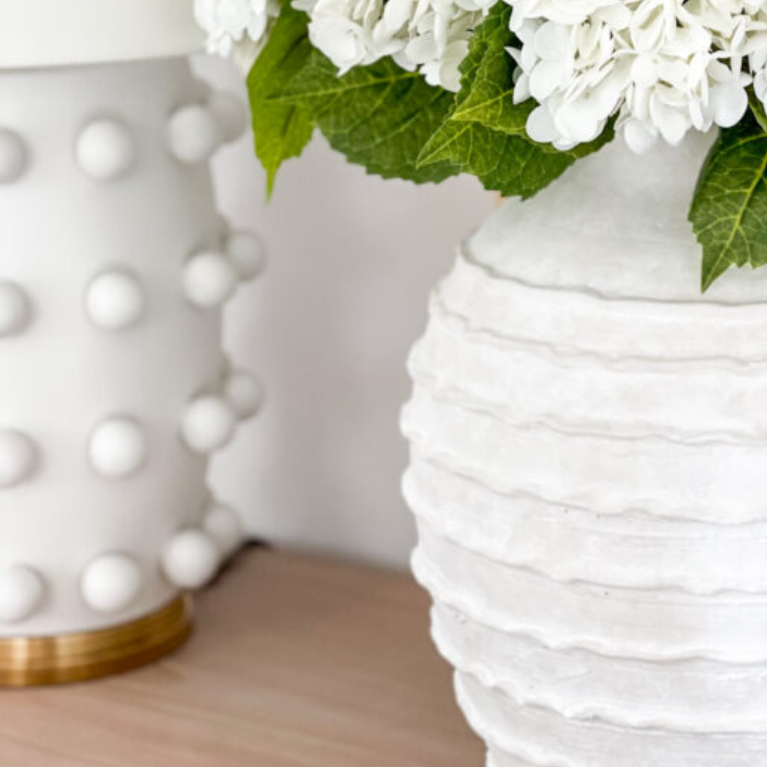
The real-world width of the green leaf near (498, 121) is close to 0.073 metres.
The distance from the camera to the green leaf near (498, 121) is 1.179 metres.
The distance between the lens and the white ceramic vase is 1.188 metres.
